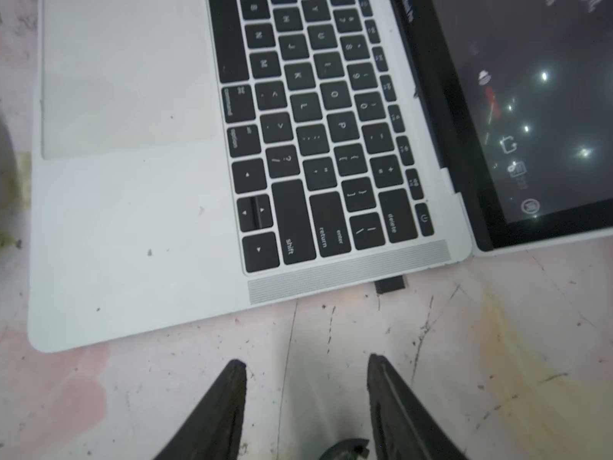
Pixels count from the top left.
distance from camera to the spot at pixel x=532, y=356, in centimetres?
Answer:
That's 14 cm.
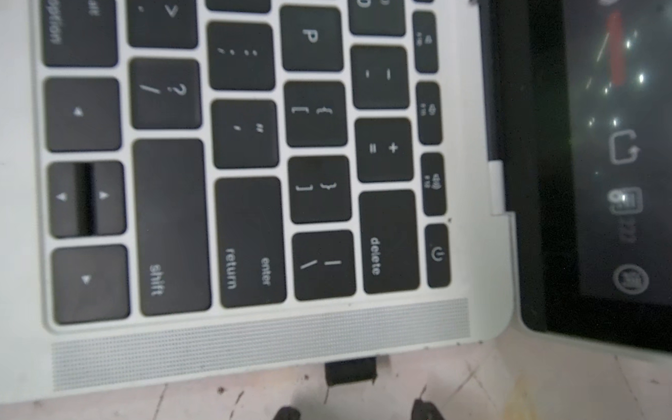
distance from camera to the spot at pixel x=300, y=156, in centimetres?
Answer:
That's 9 cm.
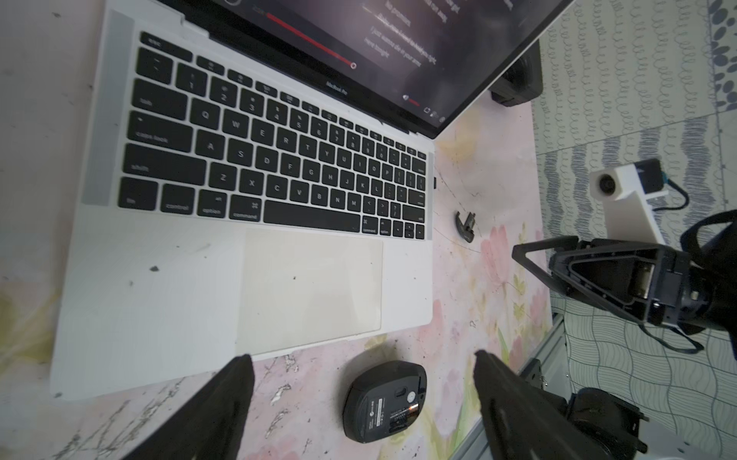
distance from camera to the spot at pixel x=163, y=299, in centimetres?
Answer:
That's 16 cm.
